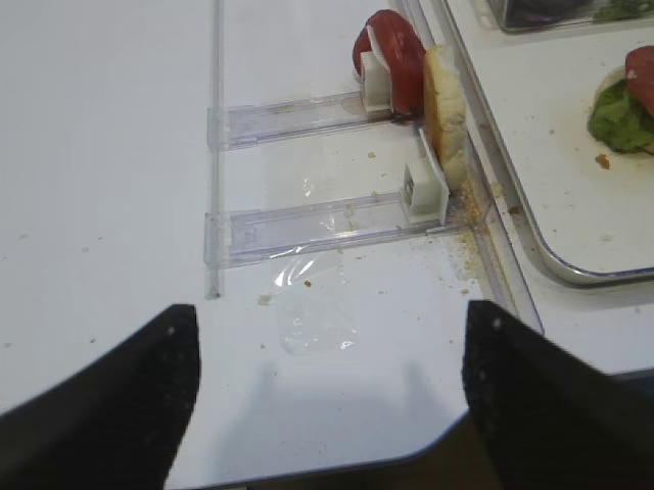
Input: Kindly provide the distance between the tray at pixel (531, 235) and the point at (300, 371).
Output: approximately 163 mm
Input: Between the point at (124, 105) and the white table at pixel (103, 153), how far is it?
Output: approximately 52 mm
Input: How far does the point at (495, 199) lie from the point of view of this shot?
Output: approximately 328 mm
